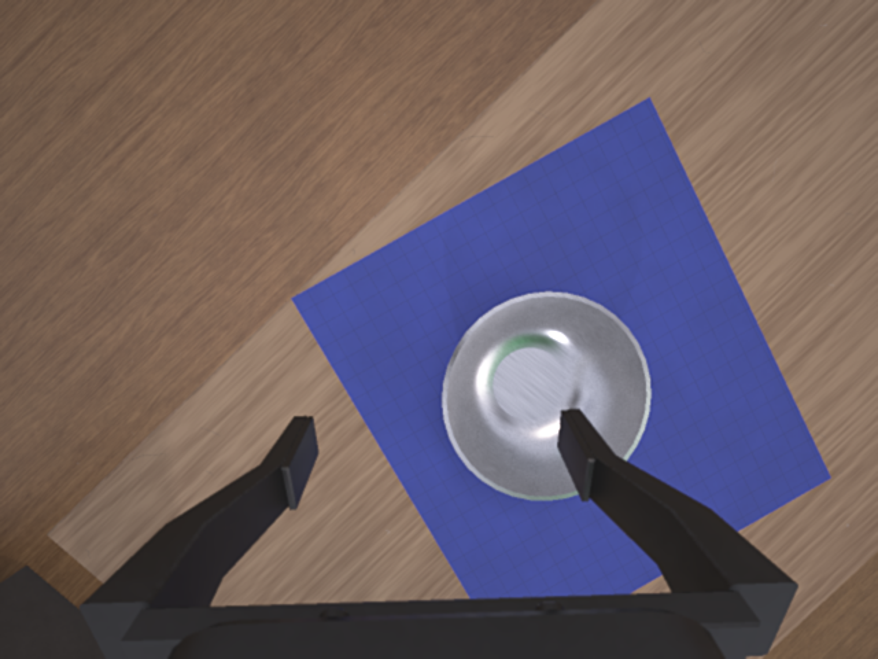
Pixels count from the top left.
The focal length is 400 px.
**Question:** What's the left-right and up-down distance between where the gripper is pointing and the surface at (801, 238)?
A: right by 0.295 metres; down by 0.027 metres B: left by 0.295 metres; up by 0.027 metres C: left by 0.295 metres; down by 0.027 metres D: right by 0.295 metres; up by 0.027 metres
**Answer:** D: right by 0.295 metres; up by 0.027 metres

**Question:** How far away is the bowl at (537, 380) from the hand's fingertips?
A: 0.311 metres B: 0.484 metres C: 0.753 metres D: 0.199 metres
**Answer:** D: 0.199 metres

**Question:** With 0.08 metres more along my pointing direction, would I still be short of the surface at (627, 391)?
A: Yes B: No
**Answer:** A: Yes

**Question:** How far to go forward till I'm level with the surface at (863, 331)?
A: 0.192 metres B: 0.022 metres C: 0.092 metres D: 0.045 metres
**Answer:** A: 0.192 metres

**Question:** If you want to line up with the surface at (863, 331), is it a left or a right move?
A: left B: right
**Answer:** B: right

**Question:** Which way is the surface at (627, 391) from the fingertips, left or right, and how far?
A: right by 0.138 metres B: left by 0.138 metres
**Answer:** A: right by 0.138 metres

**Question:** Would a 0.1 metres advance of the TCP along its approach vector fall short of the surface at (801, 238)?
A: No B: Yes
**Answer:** B: Yes

